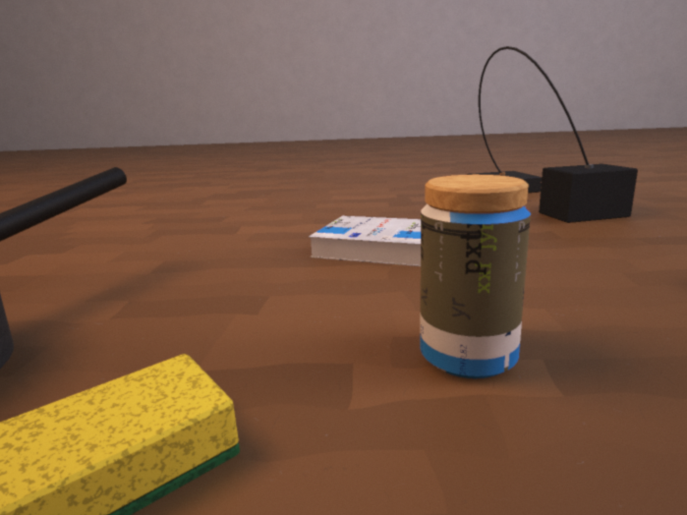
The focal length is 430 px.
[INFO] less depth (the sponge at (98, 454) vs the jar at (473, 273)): the sponge
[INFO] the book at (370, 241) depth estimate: 51.8 cm
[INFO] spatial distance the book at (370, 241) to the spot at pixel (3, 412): 36.0 cm
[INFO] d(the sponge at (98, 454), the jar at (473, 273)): 21.3 cm
